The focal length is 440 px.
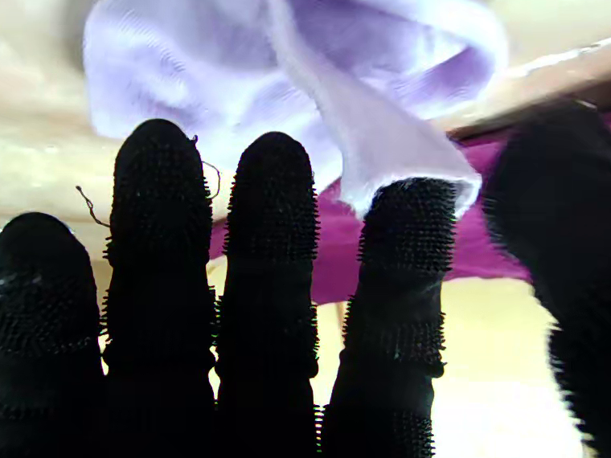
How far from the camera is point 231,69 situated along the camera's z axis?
112 millimetres

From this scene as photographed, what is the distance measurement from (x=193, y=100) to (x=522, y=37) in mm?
90

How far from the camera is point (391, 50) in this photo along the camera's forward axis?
11.4 centimetres

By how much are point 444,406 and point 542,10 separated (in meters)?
0.614

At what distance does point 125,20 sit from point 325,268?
0.342m

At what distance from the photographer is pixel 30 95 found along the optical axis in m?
0.139

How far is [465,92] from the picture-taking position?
135mm

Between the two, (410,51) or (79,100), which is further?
(79,100)

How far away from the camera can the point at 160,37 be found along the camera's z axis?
101 millimetres

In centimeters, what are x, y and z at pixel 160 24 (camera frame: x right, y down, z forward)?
(-3.3, -4.7, 9.9)

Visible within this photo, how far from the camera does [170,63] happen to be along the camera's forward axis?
10.8 centimetres

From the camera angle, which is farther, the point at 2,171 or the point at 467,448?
the point at 467,448

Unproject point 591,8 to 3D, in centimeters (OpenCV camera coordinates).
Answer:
(6.9, -5.3, 11.5)

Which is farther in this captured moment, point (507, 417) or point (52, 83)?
point (507, 417)

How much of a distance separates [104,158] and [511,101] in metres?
0.164

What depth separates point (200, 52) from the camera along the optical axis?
0.106 m

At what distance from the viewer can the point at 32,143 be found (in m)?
0.174

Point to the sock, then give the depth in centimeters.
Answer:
[264,66], 11.3 centimeters
